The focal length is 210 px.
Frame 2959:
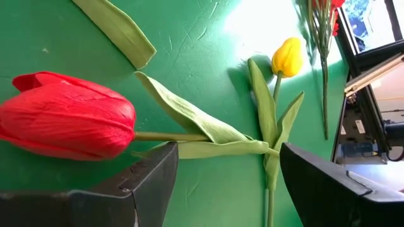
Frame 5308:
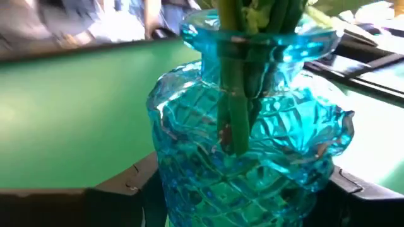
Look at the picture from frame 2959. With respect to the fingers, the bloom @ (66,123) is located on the left.
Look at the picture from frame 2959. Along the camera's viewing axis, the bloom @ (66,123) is 7.5 centimeters out.
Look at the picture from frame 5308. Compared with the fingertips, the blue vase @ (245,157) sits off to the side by 0.2 centimeters right.
